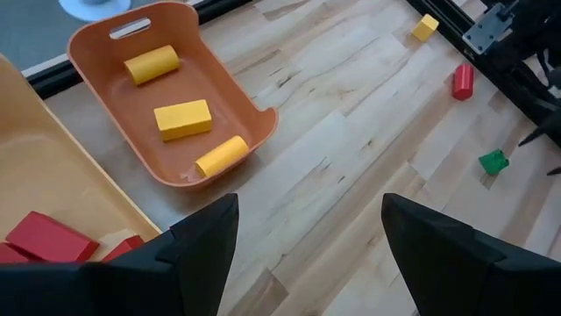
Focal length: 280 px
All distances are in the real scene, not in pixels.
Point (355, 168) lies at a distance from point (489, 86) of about 15 inches.
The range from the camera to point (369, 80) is 19 inches.
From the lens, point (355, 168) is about 16 inches away.
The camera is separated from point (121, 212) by 12 inches.
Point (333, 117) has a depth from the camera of 17 inches.
